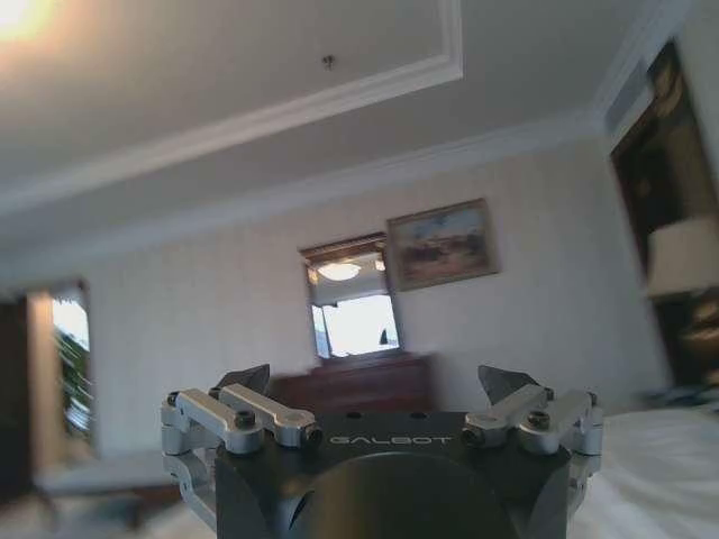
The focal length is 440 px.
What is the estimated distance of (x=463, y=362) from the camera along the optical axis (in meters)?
3.321

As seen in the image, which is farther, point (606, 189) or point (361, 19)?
point (606, 189)

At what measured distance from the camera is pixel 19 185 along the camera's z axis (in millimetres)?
3198

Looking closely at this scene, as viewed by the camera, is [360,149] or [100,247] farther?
[100,247]

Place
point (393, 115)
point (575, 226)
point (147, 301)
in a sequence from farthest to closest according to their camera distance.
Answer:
1. point (147, 301)
2. point (575, 226)
3. point (393, 115)

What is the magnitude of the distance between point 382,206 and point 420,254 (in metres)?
0.511

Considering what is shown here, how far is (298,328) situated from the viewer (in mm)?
3658

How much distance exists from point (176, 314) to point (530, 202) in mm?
3134

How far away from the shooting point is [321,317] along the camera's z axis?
11.809ft

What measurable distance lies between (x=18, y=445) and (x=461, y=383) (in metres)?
4.095

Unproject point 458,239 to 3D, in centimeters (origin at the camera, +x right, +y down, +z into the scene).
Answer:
(82.0, -26.4, 343.1)

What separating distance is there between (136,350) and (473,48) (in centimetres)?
365.8

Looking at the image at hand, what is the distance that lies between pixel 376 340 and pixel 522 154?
1840 mm

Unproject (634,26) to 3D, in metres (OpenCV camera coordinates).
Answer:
(1.541, -1.361, 2.396)

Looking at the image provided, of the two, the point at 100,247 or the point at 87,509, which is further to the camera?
the point at 100,247

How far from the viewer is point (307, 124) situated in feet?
9.271

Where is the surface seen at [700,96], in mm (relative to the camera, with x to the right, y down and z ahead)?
(1620, -832, 2039)

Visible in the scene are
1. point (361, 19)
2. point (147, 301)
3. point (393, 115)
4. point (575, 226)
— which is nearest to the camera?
point (361, 19)

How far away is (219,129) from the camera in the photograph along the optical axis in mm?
2879

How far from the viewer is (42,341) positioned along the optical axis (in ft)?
14.431

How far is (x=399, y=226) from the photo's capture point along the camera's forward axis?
3.554m

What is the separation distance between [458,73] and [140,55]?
171.6 centimetres

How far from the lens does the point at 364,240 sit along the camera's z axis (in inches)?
140.13
